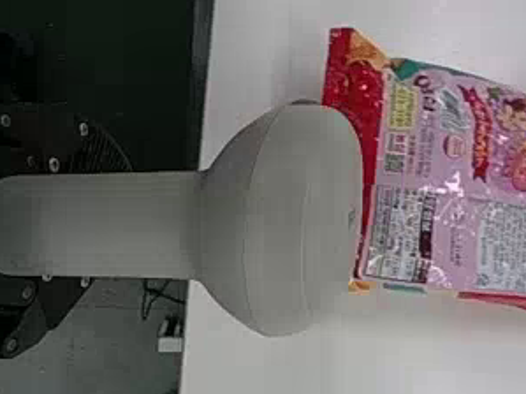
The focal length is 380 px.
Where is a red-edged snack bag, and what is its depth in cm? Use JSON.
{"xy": [489, 159], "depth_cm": 23.4}
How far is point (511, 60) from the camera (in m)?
0.326
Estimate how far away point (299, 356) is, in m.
0.258
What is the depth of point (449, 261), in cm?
23.3
